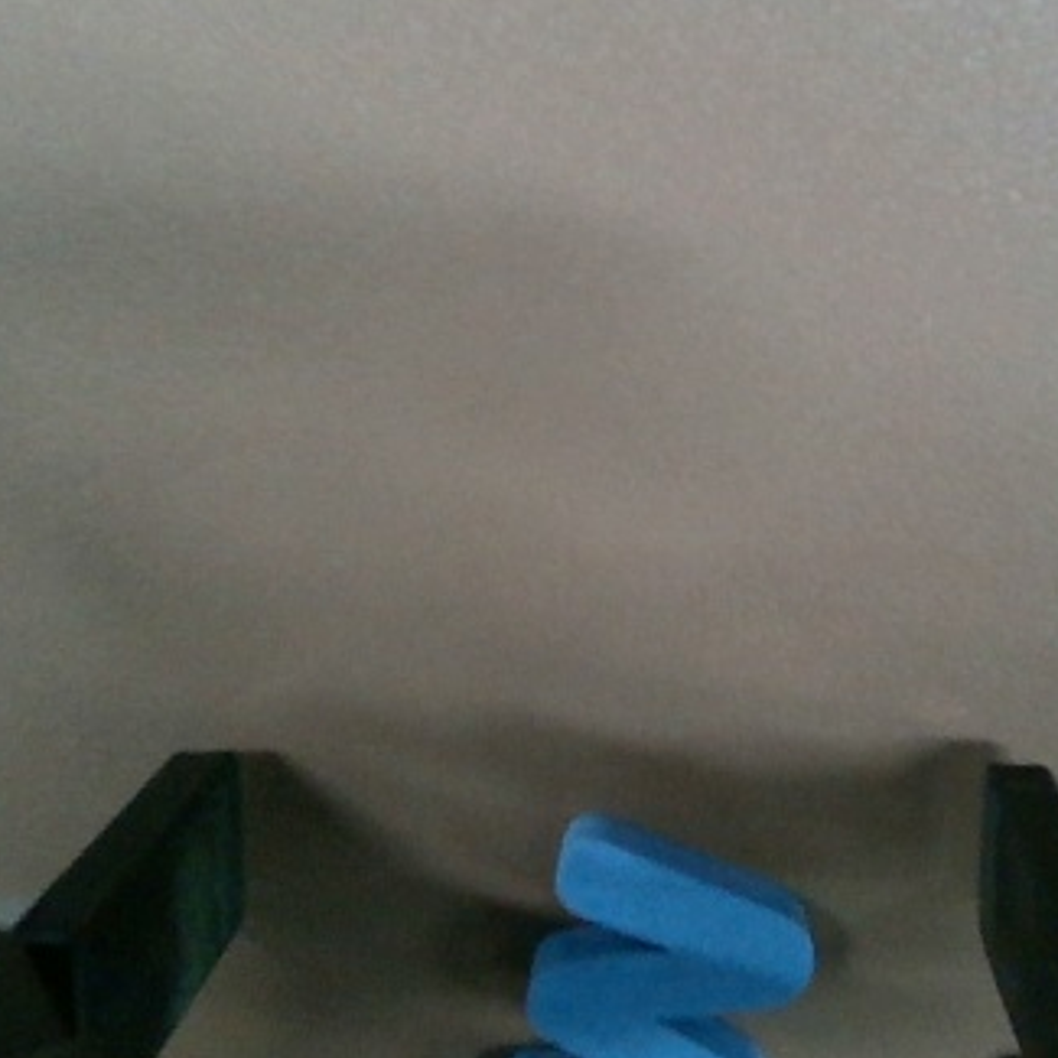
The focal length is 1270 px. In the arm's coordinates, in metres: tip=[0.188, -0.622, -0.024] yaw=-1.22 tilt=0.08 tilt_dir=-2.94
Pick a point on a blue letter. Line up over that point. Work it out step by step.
Blue letter: at (668, 958)
Going straight down, the gripper lands at: (614, 826)
Error right in the image ≈ 0.008 m
Error up in the image ≈ 0.001 m
Image right, in the arm's axes = (cos(yaw), sin(yaw)) = (cos(-1.22), sin(-1.22)) = (0.344, -0.939)
Image up, in the arm's axes = (-sin(yaw), cos(yaw)) = (0.939, 0.344)
Move = error right · image right + error up · image up = 0.008 · (0.344, -0.939) + 0.001 · (0.939, 0.344) = (0.004, -0.007) m
Goal = tip + move = (0.188, -0.622) + (0.004, -0.007) = (0.192, -0.629) m
Distance to move = √(0.004² + (-0.007)²) = 0.008 m
Lined up already (within 0.02 m)? 0.008 < 0.02, so yes
